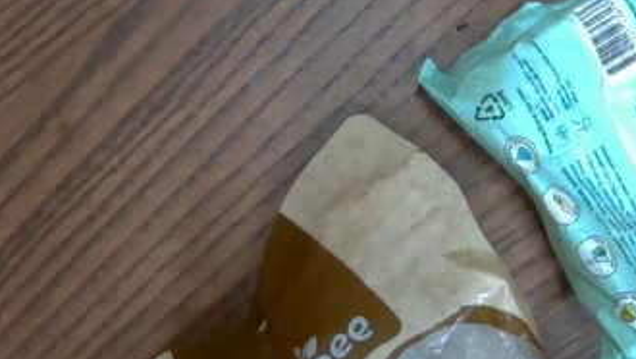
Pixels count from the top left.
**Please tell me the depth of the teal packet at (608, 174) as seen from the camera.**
Approximately 18.7 centimeters.

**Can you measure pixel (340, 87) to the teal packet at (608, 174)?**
Approximately 9.6 centimeters.

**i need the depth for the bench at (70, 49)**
Approximately 23.5 centimeters.

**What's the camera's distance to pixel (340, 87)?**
Approximately 22.5 centimeters.

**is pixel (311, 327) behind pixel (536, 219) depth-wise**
No.

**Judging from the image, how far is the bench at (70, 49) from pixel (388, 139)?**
Approximately 11.8 centimeters.

